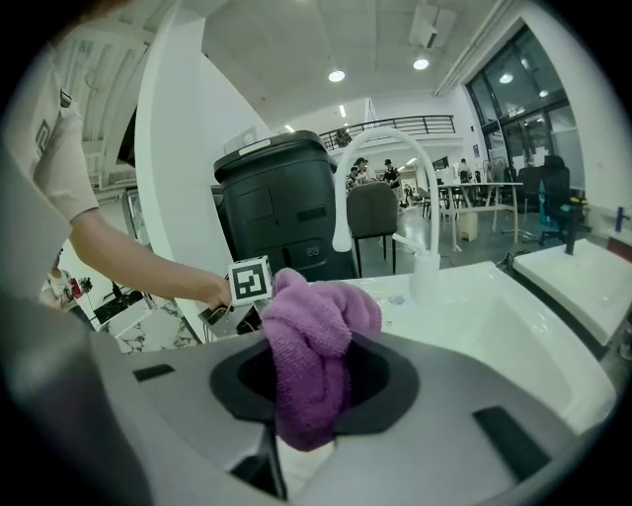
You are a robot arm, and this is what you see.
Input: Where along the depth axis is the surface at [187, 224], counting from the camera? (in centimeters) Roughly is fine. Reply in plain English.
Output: Measured from the camera, the surface at [187, 224] is 41 cm away.
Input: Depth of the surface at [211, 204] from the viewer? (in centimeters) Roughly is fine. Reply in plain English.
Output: The camera sees the surface at [211, 204] at a depth of 52 cm.
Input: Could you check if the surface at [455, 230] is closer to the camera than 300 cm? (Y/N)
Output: Y
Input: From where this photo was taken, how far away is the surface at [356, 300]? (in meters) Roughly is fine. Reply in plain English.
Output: Measured from the camera, the surface at [356, 300] is 0.11 m away.
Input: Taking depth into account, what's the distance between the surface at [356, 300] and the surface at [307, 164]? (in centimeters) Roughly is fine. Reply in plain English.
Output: Between the surface at [356, 300] and the surface at [307, 164], the distance is 57 cm.
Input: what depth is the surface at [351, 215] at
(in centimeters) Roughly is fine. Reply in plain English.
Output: The distance between the lens and the surface at [351, 215] is 106 cm.
